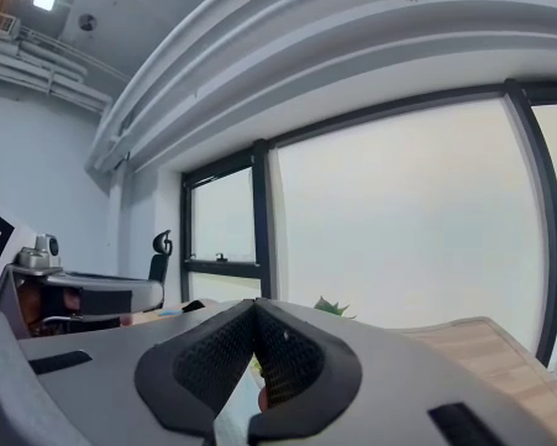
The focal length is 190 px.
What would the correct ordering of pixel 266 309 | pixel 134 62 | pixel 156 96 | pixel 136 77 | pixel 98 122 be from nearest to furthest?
pixel 266 309 < pixel 136 77 < pixel 156 96 < pixel 134 62 < pixel 98 122

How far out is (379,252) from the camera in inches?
37.43

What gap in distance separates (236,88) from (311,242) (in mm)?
1078

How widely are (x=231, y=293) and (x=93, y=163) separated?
2.120 m

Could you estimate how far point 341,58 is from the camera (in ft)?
2.399

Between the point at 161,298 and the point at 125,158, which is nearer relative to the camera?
the point at 161,298

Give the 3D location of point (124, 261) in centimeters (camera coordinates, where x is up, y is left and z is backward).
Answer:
(-45.3, 167.3, -162.5)

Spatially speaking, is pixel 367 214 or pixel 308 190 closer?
pixel 367 214

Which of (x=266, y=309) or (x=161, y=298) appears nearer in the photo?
(x=266, y=309)

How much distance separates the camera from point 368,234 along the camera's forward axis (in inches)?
38.74

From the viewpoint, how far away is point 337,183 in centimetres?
107.2

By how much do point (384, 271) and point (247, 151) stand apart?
1.182m

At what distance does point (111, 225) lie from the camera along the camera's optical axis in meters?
1.531

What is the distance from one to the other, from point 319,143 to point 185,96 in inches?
35.51

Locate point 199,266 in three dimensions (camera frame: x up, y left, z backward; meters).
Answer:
(-0.382, 0.673, -1.498)

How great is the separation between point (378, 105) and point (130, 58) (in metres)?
2.666

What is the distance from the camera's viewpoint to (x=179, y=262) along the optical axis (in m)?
1.569

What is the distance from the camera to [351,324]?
81mm

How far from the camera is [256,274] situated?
1201 millimetres

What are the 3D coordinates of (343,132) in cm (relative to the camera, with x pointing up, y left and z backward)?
(54.7, -41.3, -105.5)

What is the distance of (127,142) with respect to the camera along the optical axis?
126.0 centimetres

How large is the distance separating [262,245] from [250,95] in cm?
94.9

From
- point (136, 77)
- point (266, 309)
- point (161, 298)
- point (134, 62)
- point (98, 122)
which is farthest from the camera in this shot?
point (98, 122)
